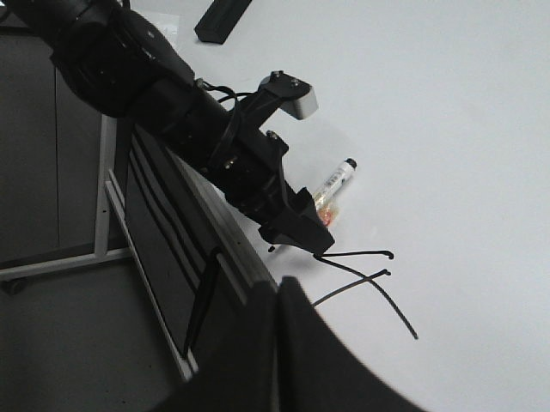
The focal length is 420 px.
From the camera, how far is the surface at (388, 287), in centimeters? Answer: 38.3 centimeters
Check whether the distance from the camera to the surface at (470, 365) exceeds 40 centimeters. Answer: no
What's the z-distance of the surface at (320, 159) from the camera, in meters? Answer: 0.479 meters
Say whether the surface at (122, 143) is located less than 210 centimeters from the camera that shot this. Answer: yes
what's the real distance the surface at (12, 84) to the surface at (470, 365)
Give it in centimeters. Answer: 97.5 centimeters
